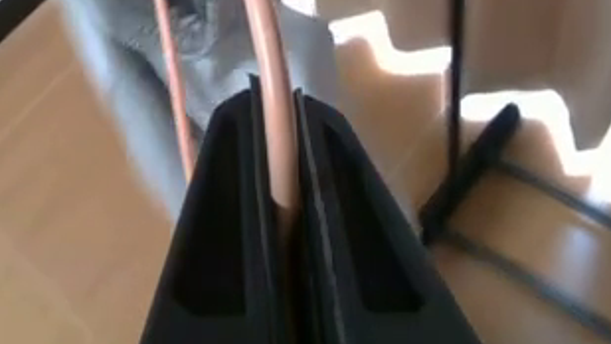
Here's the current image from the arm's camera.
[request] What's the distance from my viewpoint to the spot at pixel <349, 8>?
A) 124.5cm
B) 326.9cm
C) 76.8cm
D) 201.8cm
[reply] A
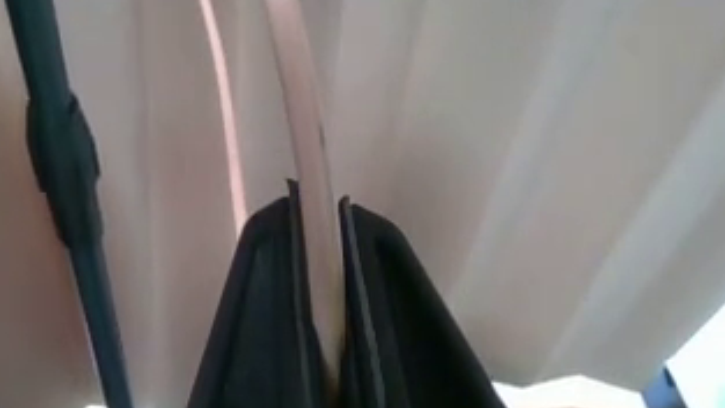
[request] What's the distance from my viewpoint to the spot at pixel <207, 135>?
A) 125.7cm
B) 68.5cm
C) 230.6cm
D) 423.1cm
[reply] B
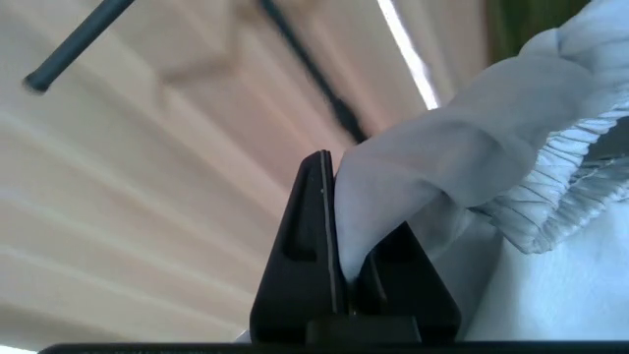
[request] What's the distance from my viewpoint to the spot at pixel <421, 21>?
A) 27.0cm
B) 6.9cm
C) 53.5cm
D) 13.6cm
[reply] C
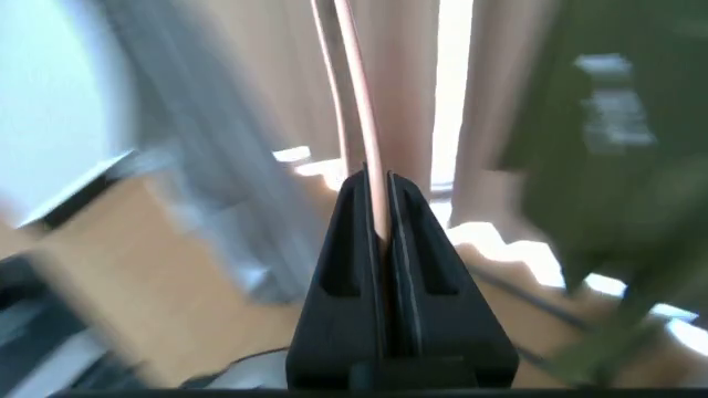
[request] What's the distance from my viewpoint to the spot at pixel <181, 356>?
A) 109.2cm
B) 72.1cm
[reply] A
